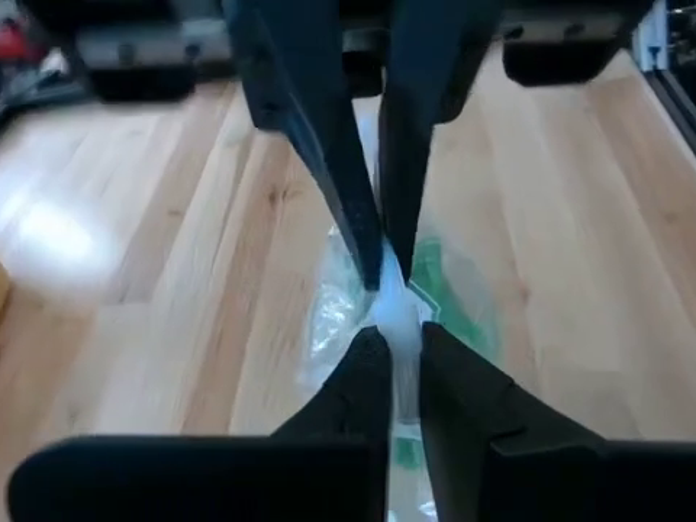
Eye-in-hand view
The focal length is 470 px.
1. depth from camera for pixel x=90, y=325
roughly 35.9 cm
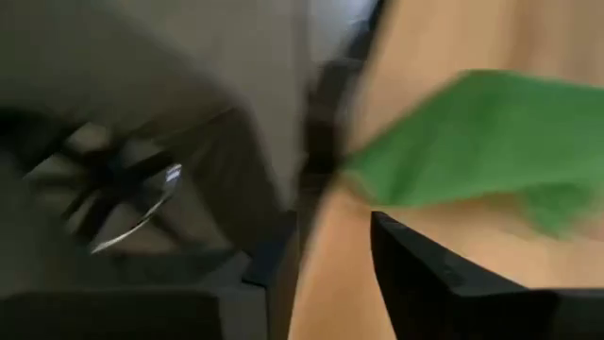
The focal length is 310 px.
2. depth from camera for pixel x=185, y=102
roughly 40.3 cm
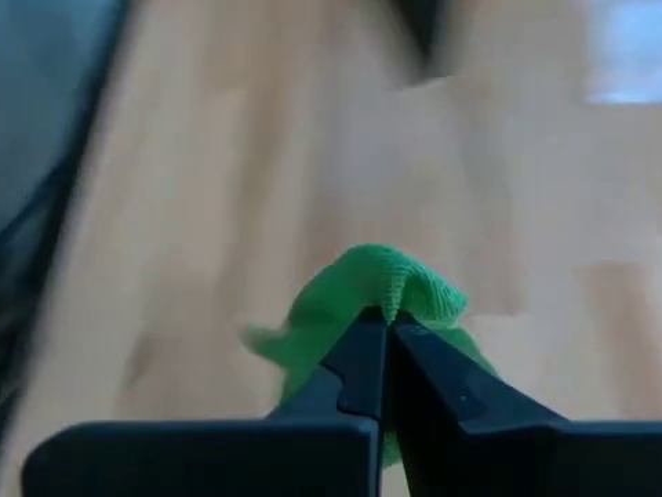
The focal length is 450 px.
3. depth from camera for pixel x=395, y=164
roughly 29.9 cm
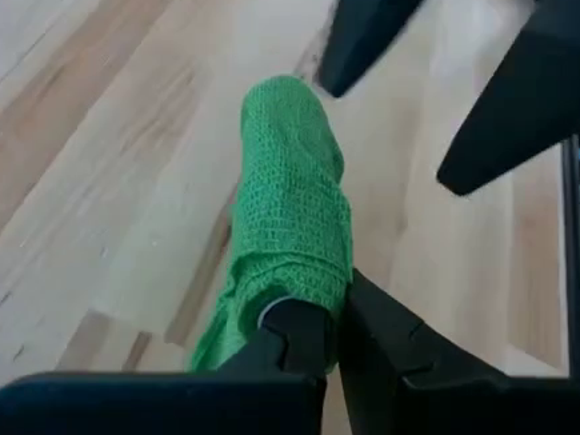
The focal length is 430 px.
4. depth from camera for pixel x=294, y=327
roughly 7.2 cm
